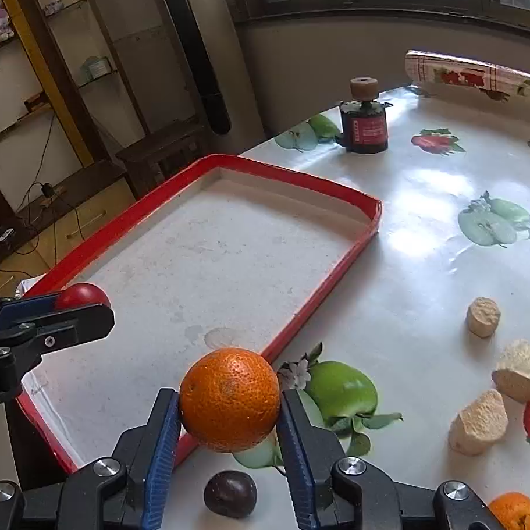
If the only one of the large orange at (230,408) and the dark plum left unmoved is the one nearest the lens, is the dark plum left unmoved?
no

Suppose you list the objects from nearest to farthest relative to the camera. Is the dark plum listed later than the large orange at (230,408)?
yes

